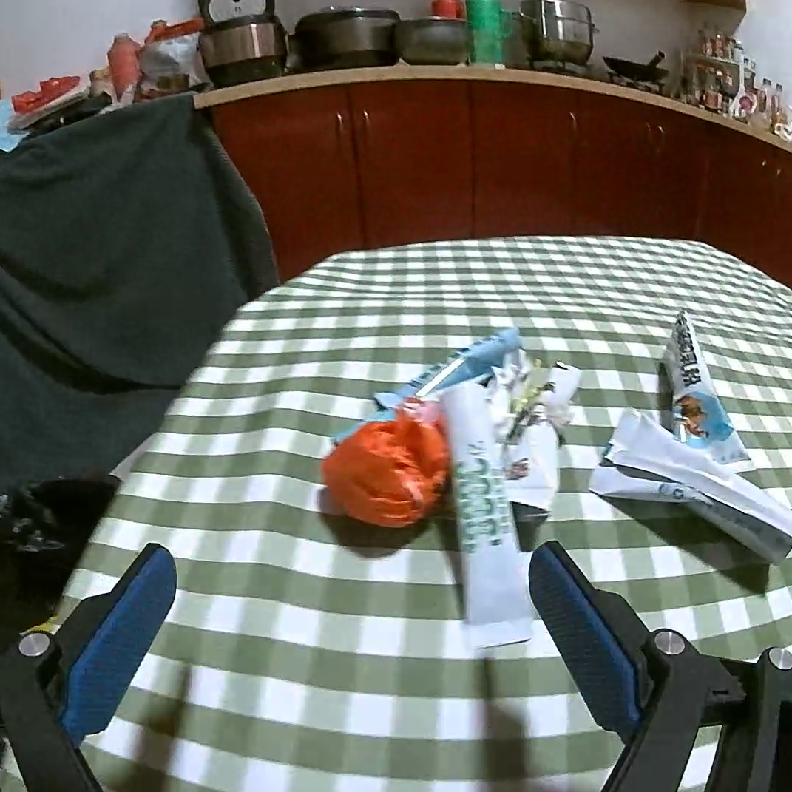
nearer the camera? the orange bag @ <386, 475> or the worktop @ <611, 295>
=> That's the orange bag.
How wide is the orange bag @ <386, 475>, for grasping purposes?
=> 2 inches
In the actual world, the orange bag @ <386, 475> is how far from the worktop @ <611, 295>?
=> About 11 inches, straight-line.
Need depth of the wrappers @ <691, 475> from the camera.
=> It's 6 inches away.
